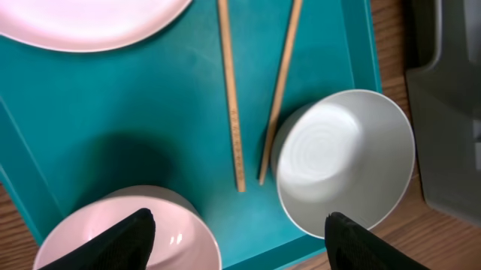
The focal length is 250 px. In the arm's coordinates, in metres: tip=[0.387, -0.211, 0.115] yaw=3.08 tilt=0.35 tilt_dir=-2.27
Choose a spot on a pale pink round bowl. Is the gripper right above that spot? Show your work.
Pale pink round bowl: at (186, 247)
Spot straight below the gripper: (210, 151)
Offset right in the picture ≈ -0.023 m
Offset up in the picture ≈ -0.082 m
Picture right, in the arm's axes = (cos(yaw), sin(yaw)) = (cos(3.08), sin(3.08)) = (-0.998, 0.062)
Picture up, in the arm's axes = (-sin(yaw), cos(yaw)) = (-0.062, -0.998)
Move = offset right × picture right + offset up × picture up = -0.023 × (-0.998, 0.062) + (-0.082) × (-0.062, -0.998) = (0.028, 0.080) m
Goal = tip + move = (0.387, -0.211) + (0.028, 0.080) = (0.415, -0.131) m
Distance to move = √(0.028² + 0.080²) = 0.085 m
Lined up (within 0.02 m)? 0.085 ≥ 0.02, so no
